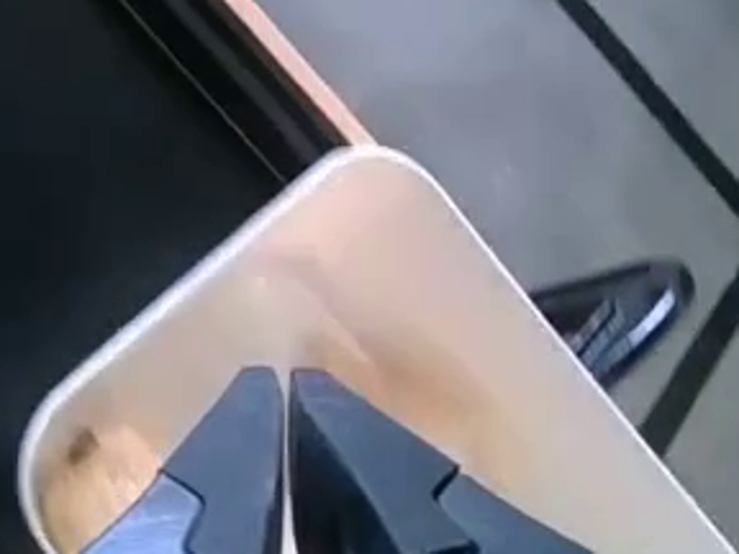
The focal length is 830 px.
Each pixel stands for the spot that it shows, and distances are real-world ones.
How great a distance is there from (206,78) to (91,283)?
88 millimetres

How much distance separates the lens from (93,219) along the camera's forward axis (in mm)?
269

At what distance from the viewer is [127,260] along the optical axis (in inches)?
10.68

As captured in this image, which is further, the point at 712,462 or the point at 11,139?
the point at 712,462

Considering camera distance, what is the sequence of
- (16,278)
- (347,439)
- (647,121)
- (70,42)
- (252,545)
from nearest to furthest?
1. (252,545)
2. (347,439)
3. (16,278)
4. (70,42)
5. (647,121)

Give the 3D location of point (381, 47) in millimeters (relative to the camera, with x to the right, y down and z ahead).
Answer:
(14, -407, 1498)

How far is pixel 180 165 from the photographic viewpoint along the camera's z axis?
11.42 inches

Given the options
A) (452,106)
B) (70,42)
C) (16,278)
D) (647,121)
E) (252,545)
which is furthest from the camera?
(647,121)

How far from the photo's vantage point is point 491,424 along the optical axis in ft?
0.908

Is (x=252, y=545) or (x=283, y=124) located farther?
(x=283, y=124)

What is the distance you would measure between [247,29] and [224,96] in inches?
1.03

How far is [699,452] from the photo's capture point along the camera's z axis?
5.426 ft

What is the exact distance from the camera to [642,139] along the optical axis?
179.1 centimetres

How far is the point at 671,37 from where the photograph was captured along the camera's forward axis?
1916 millimetres

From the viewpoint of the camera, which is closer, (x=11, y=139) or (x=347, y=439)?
(x=347, y=439)

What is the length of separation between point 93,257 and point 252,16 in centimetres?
11.2

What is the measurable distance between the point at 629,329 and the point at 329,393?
0.824 ft

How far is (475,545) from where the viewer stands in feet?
0.214

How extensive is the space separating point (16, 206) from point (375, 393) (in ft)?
0.433

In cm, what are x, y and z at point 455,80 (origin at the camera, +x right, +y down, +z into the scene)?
(14.8, -35.8, 156.7)

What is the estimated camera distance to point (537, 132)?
1.642 metres

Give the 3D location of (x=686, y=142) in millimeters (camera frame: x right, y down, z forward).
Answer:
(638, -279, 1855)

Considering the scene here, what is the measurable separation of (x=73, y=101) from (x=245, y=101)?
0.061 m
